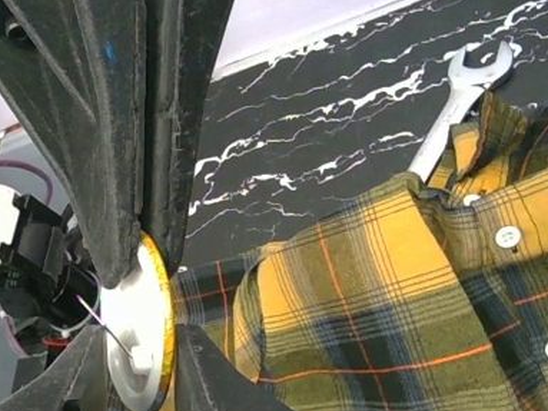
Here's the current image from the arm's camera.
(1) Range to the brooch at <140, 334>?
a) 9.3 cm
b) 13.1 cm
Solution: b
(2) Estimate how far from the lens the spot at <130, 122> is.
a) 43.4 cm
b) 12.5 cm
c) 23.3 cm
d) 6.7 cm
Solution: b
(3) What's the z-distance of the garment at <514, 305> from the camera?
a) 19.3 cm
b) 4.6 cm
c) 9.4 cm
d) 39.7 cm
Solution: d
